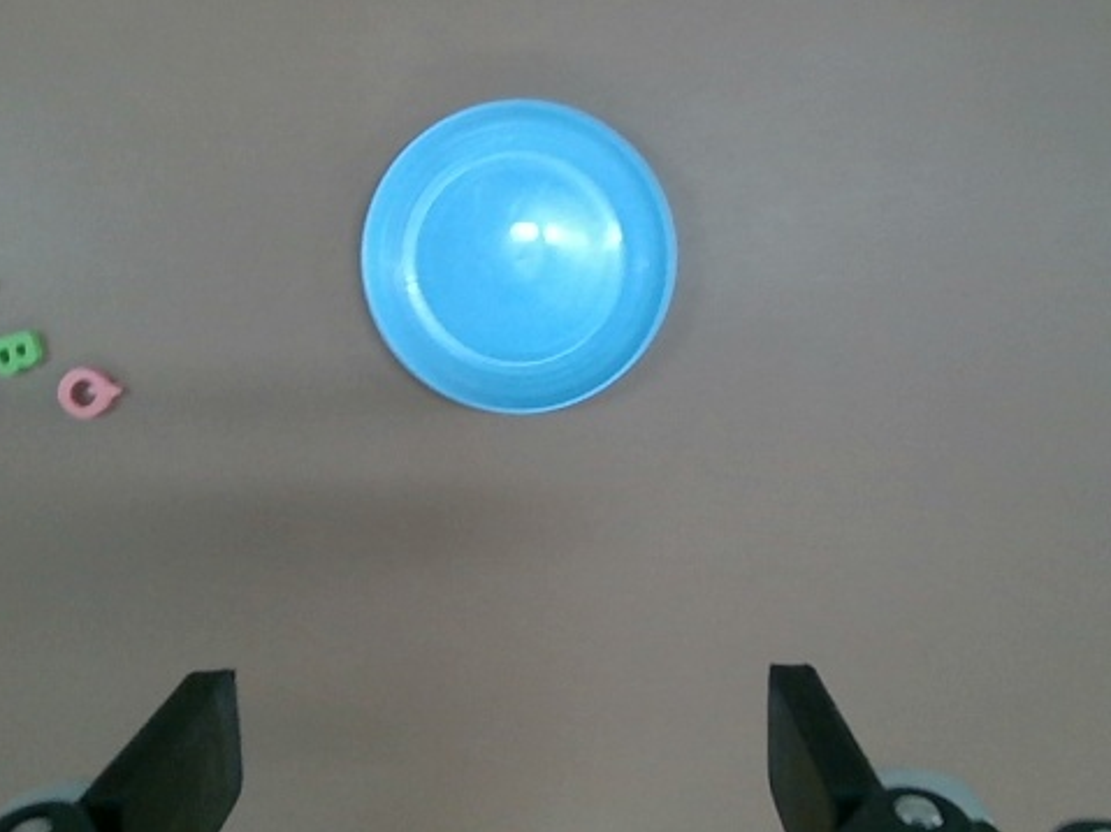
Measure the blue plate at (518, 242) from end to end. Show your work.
Actual size ≈ 20.0 cm
Edge pixels: (362, 256), (676, 256)
Size in pixels = 676 − 362 = 314 px
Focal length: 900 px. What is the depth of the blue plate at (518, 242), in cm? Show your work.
Distance = focal length × actual size ÷ size in pixels = 900 × 20.0 ÷ 314 = 57.3 cm
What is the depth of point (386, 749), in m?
0.61
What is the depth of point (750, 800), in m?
0.62
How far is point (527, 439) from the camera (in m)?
0.60
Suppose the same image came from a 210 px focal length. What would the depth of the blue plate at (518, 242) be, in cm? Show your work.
Distance = focal length × actual size ÷ size in pixels = 210 × 20.0 ÷ 314 = 13.4 cm
